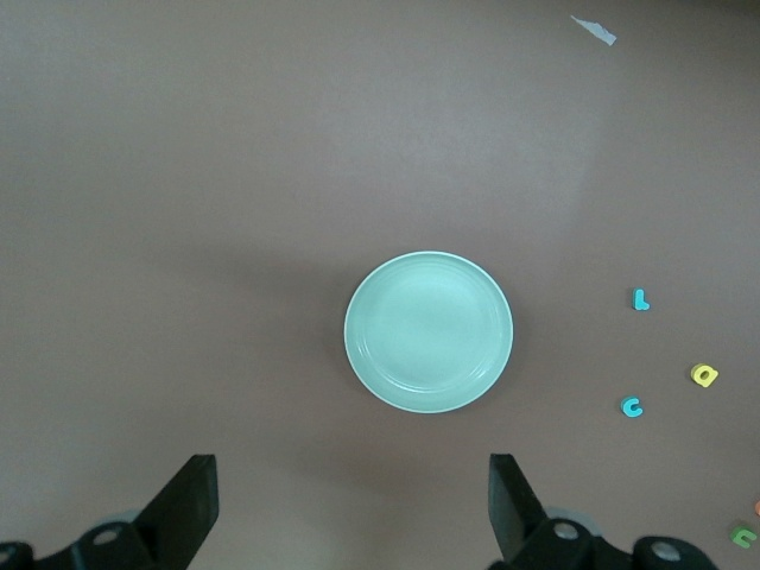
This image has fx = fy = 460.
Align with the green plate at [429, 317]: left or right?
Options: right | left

right

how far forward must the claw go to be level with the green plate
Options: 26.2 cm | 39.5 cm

39.5 cm

